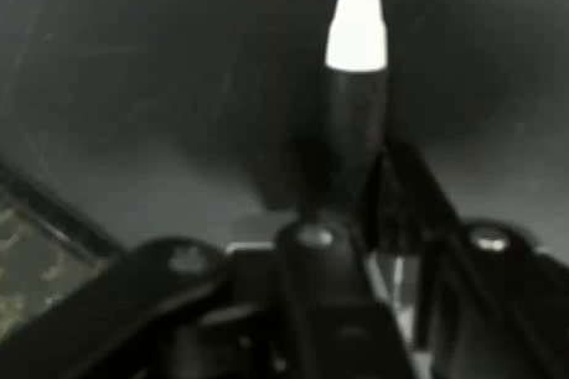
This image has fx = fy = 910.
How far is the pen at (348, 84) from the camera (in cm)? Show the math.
Real span ≈ 1.1 cm
Endpoints: (326, 83), (387, 86)
Span in the image = sqrt((387 - 326)^2 + (86 - 83)^2) = 61 px
Depth = focal length * real span / span in the image = 910 * 1.1 / 61 = 16.4 cm
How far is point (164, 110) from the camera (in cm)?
16.8
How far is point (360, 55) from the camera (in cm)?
16.2
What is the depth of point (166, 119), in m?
0.168
